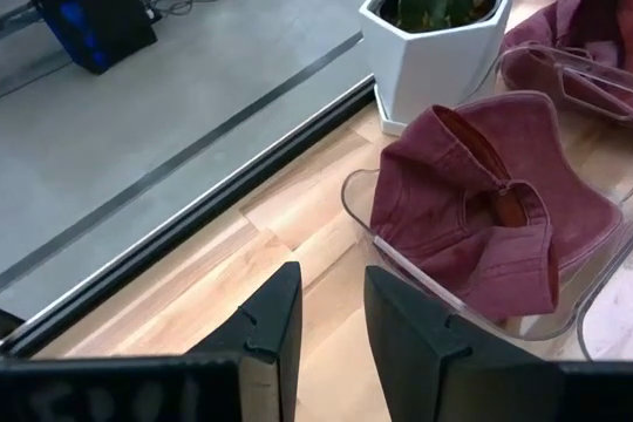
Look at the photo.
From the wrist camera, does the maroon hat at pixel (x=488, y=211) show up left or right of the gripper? Right.
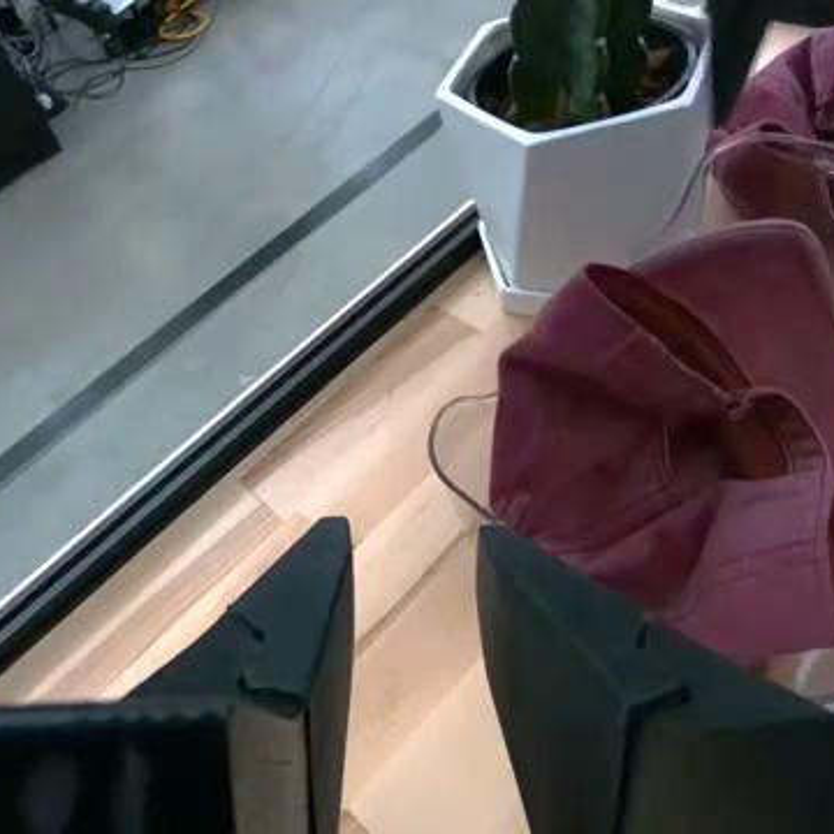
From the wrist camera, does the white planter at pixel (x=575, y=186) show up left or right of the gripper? Right.
